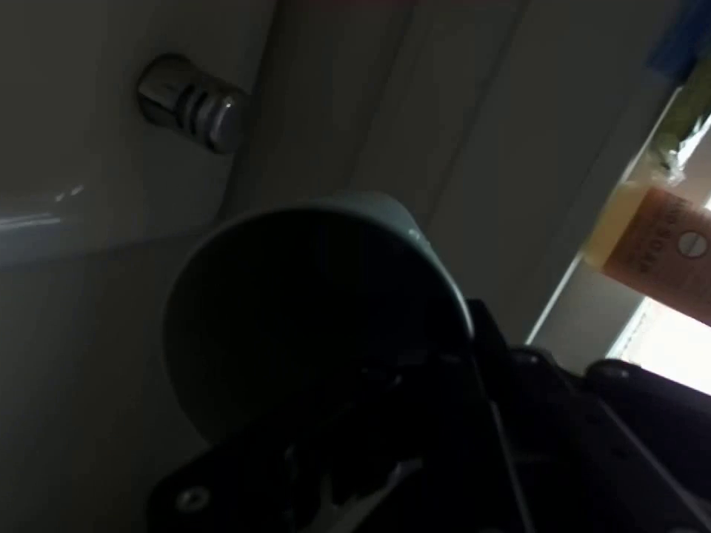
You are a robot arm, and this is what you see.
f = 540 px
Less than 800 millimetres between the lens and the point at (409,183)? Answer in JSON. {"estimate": true}
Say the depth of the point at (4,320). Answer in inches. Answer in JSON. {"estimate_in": 12.7}
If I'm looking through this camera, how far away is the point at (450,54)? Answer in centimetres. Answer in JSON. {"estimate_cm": 36.2}
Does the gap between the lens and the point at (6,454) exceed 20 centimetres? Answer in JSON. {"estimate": true}
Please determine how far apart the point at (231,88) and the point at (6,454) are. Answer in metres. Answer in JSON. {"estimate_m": 0.298}
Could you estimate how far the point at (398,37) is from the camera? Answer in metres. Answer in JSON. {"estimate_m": 0.375}
